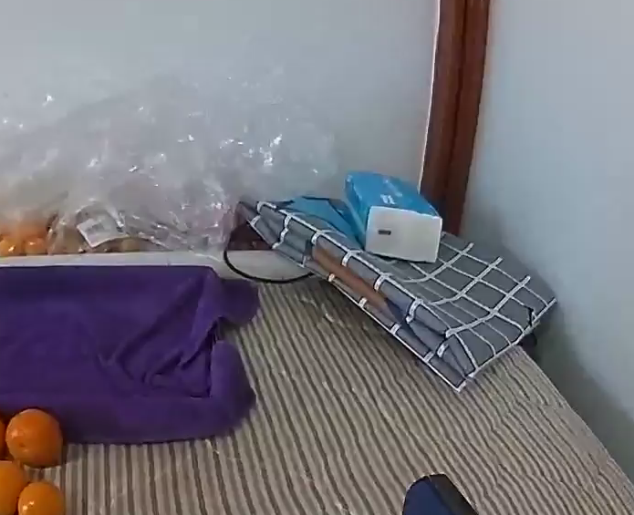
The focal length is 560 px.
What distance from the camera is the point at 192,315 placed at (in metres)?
0.518

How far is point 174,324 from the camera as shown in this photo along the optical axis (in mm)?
507

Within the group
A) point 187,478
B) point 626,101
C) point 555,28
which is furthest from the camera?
point 555,28

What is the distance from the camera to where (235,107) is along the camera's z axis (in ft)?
2.307

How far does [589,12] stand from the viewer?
1.744 ft

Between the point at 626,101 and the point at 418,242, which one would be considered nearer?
the point at 626,101

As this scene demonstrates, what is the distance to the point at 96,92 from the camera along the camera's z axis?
635 millimetres

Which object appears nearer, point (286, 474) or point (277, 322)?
point (286, 474)

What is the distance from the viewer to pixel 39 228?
60.7 cm

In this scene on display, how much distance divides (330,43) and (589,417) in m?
0.554

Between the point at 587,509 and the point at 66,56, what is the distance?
71.2 centimetres

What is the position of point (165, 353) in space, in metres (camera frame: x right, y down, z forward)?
(-0.130, 0.083, 0.469)

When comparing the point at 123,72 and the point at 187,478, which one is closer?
the point at 187,478

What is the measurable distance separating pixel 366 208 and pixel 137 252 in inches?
10.31

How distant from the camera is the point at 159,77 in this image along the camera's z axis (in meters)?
0.655

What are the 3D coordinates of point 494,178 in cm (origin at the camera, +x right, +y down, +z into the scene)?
(25.1, -11.1, 75.3)

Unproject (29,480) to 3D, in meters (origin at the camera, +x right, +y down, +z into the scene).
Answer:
(-0.185, 0.149, 0.315)

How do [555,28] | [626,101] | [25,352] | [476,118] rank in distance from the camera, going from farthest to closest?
[476,118]
[555,28]
[626,101]
[25,352]

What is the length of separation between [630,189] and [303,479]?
43.4 centimetres

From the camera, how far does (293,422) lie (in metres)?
0.429

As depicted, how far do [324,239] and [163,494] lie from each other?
308 millimetres

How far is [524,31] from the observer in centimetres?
64.5

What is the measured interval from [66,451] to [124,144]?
1.295 feet
